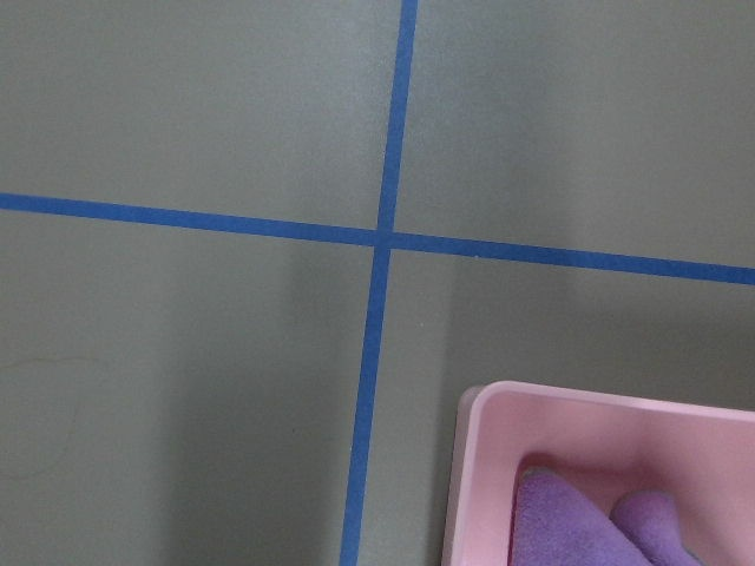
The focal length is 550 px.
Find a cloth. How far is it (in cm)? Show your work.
Pixel: (590, 518)
Endpoints: (516, 517), (676, 517)
Apparent size = 676 - 516 = 160 px
Physical size ≈ 8.6 cm
Distance = focal length * physical size / apparent size = 550 * 8.6 / 160 = 29.6 cm
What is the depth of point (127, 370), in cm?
32.4
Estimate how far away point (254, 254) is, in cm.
33.1
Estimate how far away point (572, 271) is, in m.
0.327
